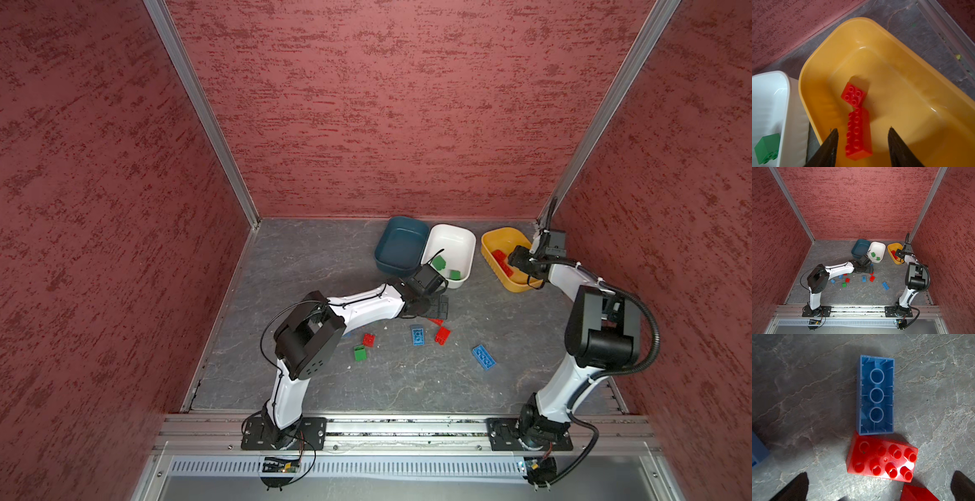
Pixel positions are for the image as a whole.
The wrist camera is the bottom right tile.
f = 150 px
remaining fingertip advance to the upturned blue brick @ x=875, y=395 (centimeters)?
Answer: 5.8 centimeters
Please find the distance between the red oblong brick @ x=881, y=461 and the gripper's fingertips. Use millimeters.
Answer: 39 millimeters
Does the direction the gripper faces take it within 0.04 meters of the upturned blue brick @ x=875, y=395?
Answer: Yes
